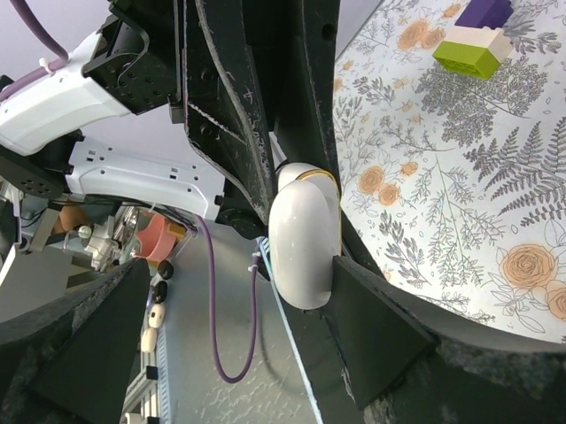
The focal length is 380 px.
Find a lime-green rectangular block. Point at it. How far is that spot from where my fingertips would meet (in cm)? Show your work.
Where the fingertips would meet: at (238, 264), depth ≈ 14.9 cm
Lime-green rectangular block: at (468, 59), depth ≈ 40.7 cm
Forward = object depth - fingertip depth = 40.7 - 14.9 = 25.8 cm
Right of the fingertips ≈ 24.5 cm
Down from the fingertips ≈ -18.7 cm
Distance = √(forward² + right² + down²) = √(25.8² + 24.5² + (-18.7)²) = 40.2 cm
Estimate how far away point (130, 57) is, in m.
0.289
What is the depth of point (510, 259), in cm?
33.6
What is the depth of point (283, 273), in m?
0.145
